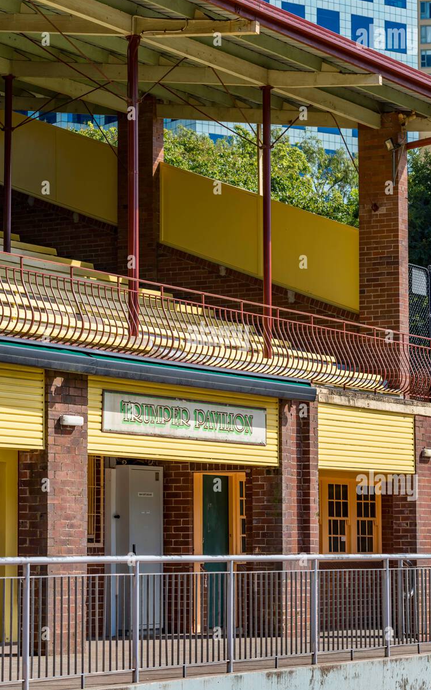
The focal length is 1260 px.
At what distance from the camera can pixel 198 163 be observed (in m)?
48.0

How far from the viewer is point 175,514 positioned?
1929cm

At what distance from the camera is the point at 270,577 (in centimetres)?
1300

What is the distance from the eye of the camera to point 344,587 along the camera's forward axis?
13.8 meters

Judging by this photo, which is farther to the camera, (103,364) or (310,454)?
(310,454)

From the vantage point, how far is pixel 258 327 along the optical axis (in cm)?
1986

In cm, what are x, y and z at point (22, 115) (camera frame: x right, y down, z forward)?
(-415, -494, 2705)

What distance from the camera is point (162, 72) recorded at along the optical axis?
21.8 meters

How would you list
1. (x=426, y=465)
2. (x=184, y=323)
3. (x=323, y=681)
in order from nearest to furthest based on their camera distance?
(x=323, y=681) < (x=184, y=323) < (x=426, y=465)

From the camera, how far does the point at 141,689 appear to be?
10646 mm

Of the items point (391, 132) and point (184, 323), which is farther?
point (391, 132)

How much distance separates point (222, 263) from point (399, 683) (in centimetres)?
1177

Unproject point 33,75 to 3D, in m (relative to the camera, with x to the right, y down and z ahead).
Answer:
(-3.16, -4.68, 21.89)

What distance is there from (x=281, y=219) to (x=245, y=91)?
2600 millimetres

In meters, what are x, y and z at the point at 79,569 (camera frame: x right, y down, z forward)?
(-1.55, 2.58, 14.36)

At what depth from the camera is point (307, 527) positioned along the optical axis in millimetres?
18413

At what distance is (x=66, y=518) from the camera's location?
567 inches

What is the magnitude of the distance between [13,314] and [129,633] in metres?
5.61

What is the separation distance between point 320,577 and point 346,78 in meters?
9.84

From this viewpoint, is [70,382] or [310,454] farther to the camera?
[310,454]

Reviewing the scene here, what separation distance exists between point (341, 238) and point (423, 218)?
45.8 feet

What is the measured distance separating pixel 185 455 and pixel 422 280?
9.59 m

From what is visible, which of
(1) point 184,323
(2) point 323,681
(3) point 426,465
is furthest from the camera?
(3) point 426,465
